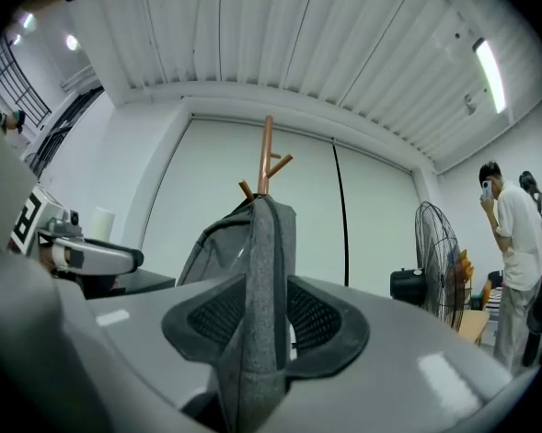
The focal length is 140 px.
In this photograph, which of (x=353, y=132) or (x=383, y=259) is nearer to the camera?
(x=383, y=259)

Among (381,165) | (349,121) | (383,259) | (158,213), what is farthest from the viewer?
(381,165)

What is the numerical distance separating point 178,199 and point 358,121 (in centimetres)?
220.5

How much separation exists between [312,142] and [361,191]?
781 mm

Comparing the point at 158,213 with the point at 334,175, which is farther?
the point at 334,175

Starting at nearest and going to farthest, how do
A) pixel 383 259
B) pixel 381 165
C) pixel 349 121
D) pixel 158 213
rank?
pixel 158 213, pixel 383 259, pixel 349 121, pixel 381 165

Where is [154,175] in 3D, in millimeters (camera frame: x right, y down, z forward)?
(-1008, -348, 947)

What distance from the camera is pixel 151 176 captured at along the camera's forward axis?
3.004 feet

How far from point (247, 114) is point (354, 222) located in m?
1.610

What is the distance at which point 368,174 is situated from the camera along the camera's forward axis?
1489 mm

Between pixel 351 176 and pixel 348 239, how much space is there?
74.1 cm

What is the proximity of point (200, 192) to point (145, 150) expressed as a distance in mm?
653

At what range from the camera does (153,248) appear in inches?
34.58

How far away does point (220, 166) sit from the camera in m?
1.166

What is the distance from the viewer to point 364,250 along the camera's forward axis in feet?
3.848

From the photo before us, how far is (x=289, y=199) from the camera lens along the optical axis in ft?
3.879

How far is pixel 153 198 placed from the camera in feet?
3.213

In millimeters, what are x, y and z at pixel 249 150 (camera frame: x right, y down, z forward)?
(-207, -653, 1271)

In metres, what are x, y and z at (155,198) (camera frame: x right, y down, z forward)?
(-1.000, -0.150, 0.988)

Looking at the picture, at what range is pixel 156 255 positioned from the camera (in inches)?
34.27

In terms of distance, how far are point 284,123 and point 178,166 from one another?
1.235m

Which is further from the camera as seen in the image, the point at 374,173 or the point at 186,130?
the point at 374,173

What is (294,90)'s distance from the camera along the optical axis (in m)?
1.255
